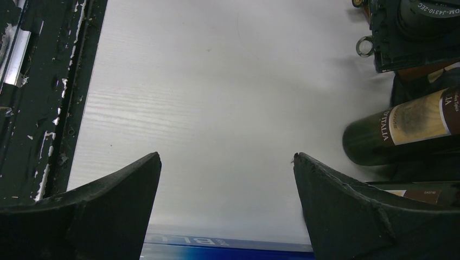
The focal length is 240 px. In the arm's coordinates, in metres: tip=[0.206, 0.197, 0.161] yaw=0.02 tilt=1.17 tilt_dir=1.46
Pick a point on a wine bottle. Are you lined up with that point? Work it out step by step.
Wine bottle: pixel (409, 132)
Where the gripper would land if lowered straight down: (189, 175)
Error right in the picture ~ 0.232 m
Error up in the picture ~ 0.044 m
Picture right, in the arm's axes = (cos(yaw), sin(yaw)) = (cos(0.02), sin(0.02)) = (1.000, 0.020)
Picture up, in the arm's axes = (-sin(yaw), cos(yaw)) = (-0.020, 1.000)
Move = error right * picture right + error up * picture up = 0.232 * (1.000, 0.020) + 0.044 * (-0.020, 1.000) = (0.231, 0.049) m
Goal = tip + move = (0.206, 0.197) + (0.231, 0.049) = (0.437, 0.246) m
Length of the move = sqrt(0.231**2 + 0.049**2) = 0.236 m
Lined up (within 0.02 m)? 0.236 >= 0.02, so no
